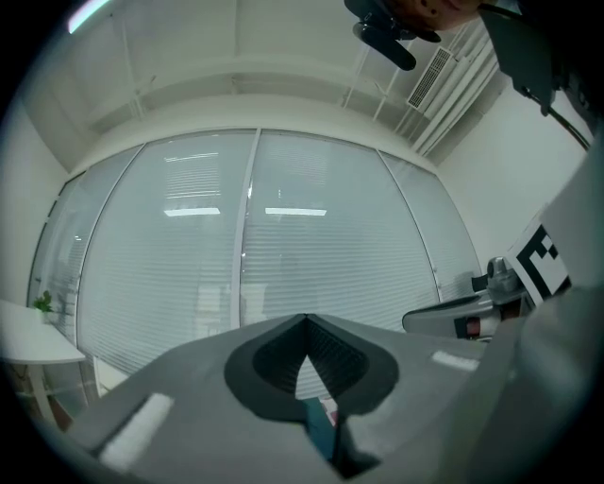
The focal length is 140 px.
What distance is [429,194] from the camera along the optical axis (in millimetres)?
1070

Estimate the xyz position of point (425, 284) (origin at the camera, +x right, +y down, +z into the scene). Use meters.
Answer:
(0.690, 0.238, 0.645)

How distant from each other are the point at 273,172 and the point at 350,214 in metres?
0.485

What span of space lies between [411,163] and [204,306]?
209.6 centimetres

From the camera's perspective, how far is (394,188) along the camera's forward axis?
93.3 cm

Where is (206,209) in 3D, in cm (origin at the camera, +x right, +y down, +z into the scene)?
(-44.6, -15.1, 57.3)

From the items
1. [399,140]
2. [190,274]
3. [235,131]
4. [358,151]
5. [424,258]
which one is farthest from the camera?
[399,140]

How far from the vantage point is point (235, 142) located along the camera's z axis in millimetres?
813

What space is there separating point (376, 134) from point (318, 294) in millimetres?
1869

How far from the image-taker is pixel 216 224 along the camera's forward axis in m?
0.556

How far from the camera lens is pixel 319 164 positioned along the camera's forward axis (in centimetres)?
85.5

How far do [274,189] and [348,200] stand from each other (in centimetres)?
41.2

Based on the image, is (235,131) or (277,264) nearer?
(277,264)

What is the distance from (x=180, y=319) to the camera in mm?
379

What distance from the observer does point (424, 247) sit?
75.2cm

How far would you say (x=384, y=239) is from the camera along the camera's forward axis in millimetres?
703

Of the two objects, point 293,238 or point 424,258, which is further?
point 424,258

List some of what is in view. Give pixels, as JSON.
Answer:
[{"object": "window blinds", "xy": [189, 255]}]
